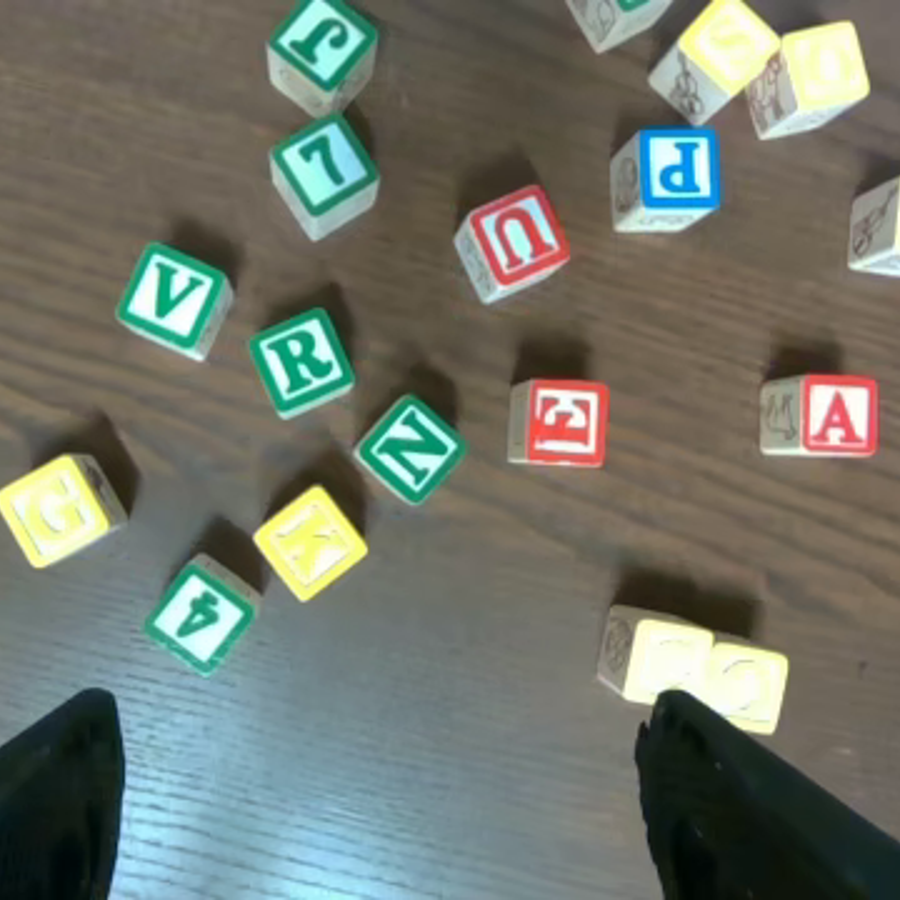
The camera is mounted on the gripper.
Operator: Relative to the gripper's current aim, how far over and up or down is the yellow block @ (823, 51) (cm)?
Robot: To center the yellow block @ (823, 51) on the tool axis, the gripper moves 16.9 cm to the right and 7.4 cm up.
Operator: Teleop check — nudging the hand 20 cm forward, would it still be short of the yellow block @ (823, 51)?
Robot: Yes.
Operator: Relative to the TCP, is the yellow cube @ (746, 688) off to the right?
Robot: Yes.
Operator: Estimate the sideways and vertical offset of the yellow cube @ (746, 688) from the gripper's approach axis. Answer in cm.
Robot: The sideways and vertical offset from the gripper's axis to the yellow cube @ (746, 688) is 13.6 cm to the right and 13.7 cm down.
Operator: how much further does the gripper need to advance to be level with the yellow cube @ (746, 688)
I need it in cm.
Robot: Measured along the approach axis, the fingertips are short of the yellow cube @ (746, 688) by 15.8 cm.
